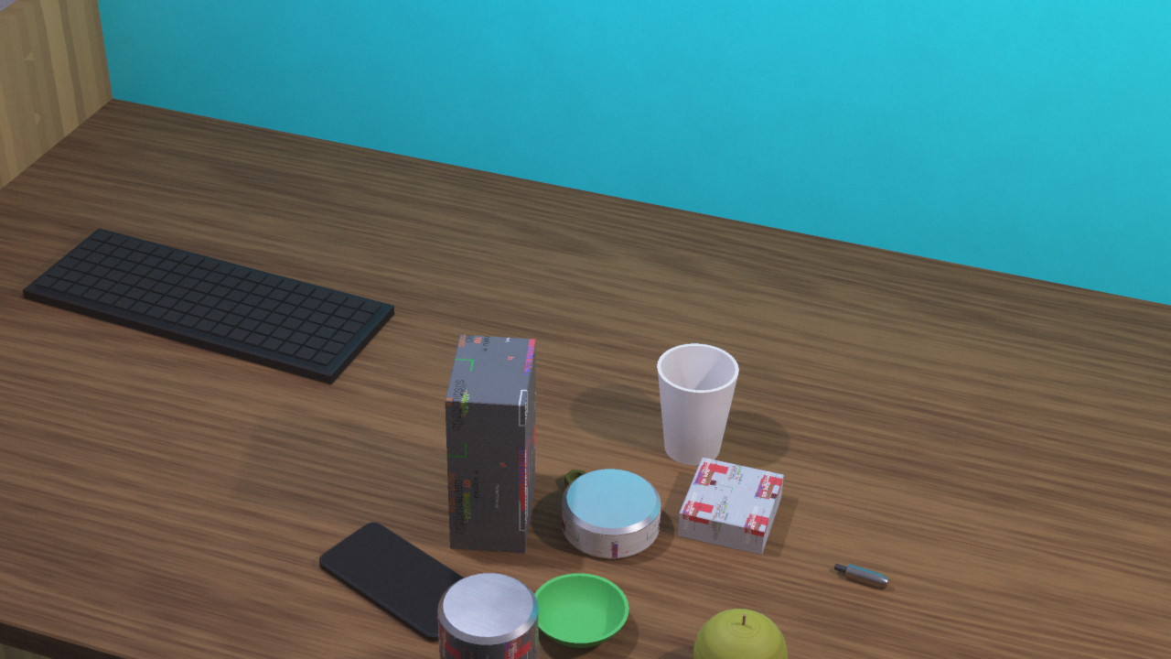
(1) How much is the distance from the can at column 610, row 513 to the bowl at column 581, row 610? Use meters. Leave out the unit.
Solution: 0.09
(2) How much is the distance from the surface at column 698, row 520 to the box at column 731, row 505? Use meters. Leave out the unit.
Solution: 0.03
(3) How much is the distance from the surface at column 572, row 370 to the surface at column 38, row 284? Use meters. Leave out the unit.
Solution: 0.56
(4) How much is the distance from the surface at column 467, row 566 to the surface at column 335, row 125? Use meters. Leave out the unit.
Solution: 0.75
(5) How much is the distance from the surface at column 537, row 622 to the surface at column 540, row 381? Use meters. Leave out the unit.
Solution: 0.44
(6) How far does the bowl at column 581, row 610 lie from the point of view of this shot? Use meters. Leave out the unit.
Solution: 1.41
(7) I want to know how far the can at column 610, row 513 is from the camera. Use meters. Leave out the unit.
Solution: 1.46
